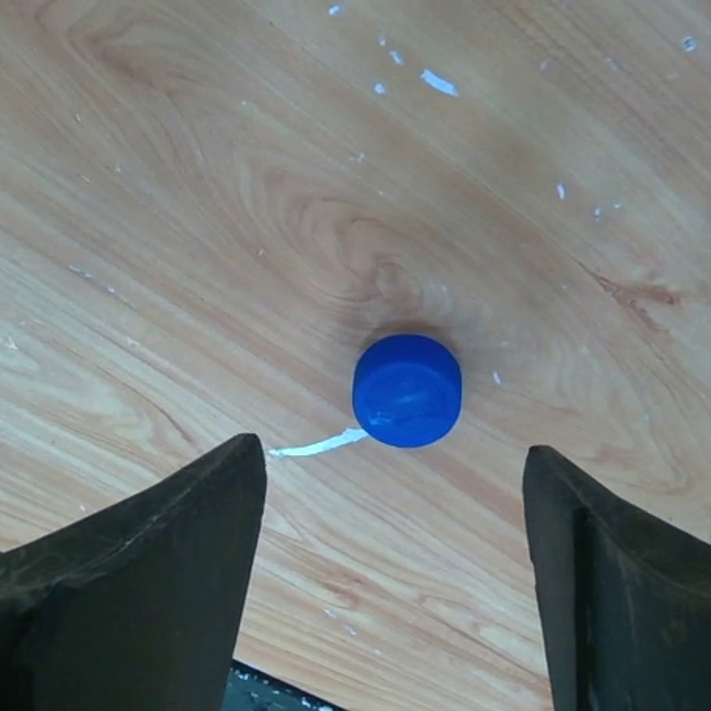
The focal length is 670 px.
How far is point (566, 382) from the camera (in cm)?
18.9
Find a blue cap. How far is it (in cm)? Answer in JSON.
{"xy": [407, 370], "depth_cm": 17.4}
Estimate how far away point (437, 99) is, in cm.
15.0
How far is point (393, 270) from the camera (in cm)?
17.2
